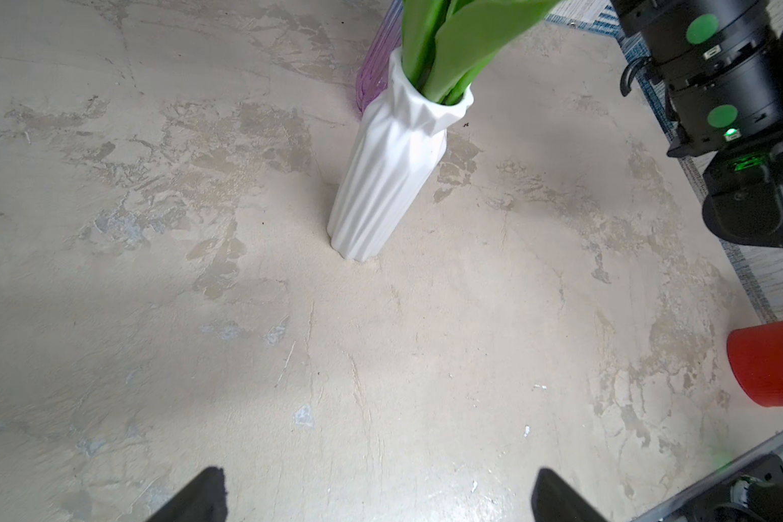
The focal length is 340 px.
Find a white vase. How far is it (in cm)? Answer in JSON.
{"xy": [400, 144], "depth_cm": 20.7}
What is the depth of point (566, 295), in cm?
42.4
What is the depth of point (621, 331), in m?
0.44
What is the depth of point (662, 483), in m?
0.38
